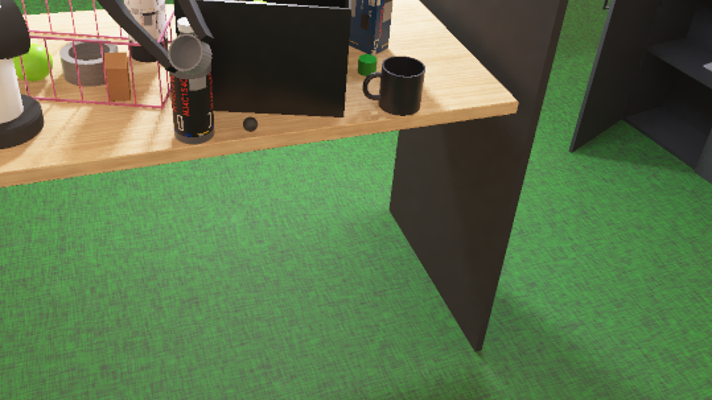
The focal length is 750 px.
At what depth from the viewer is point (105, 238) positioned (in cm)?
223.4

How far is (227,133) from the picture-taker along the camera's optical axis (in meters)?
1.344

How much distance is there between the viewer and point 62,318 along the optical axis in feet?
6.526

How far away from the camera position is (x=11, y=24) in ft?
3.869

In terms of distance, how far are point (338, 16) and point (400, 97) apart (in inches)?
8.16

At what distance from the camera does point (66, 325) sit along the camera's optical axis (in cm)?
197.3

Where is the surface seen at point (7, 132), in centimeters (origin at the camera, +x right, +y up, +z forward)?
(-57.0, 11.1, 124.7)

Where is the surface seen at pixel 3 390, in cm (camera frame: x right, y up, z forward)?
(-82.1, -44.1, 181.2)

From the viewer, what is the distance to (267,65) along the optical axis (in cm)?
134.1

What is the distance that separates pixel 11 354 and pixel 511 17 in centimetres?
143.2

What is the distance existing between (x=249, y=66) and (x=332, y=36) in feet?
0.528

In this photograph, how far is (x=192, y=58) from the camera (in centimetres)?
81.5

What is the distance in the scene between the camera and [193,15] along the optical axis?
797 millimetres

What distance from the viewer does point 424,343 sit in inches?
78.75

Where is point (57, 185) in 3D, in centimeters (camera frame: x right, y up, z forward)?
(-94.0, 4.8, 240.8)
